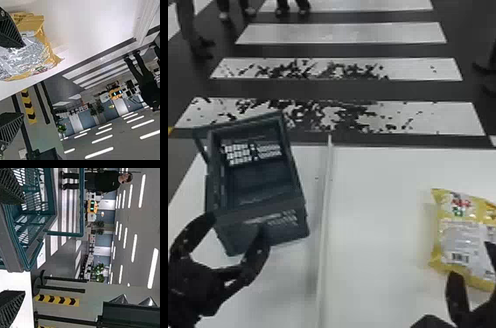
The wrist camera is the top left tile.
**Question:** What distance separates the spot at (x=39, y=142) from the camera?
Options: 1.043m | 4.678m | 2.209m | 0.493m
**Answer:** 2.209m

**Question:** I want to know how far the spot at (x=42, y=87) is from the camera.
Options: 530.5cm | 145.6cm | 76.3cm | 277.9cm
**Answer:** 277.9cm

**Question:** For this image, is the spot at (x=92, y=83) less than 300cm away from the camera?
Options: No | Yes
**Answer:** No

